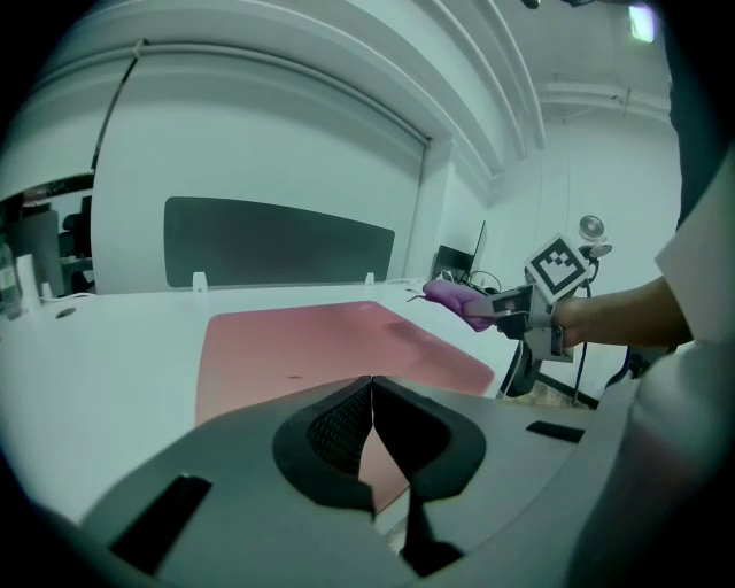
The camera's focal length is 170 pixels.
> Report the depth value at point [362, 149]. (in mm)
761 millimetres.
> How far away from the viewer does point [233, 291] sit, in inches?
16.6 inches.
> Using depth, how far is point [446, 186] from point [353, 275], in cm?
86.3 centimetres.
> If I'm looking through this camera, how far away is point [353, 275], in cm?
67.3 centimetres.
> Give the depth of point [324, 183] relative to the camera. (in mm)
719 millimetres.
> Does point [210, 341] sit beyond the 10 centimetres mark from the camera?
Yes.
